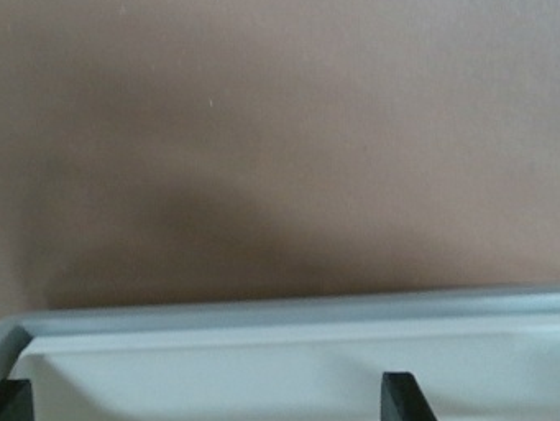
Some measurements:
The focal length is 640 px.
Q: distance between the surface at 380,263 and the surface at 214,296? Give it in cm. 7.9 cm.
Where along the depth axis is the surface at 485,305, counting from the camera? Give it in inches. 10.9 in.
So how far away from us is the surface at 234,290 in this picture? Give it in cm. 30.2 cm.
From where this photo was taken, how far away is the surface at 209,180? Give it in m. 0.284 m.
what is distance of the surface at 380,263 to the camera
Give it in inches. 11.4 in.
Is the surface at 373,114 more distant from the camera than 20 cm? Yes.
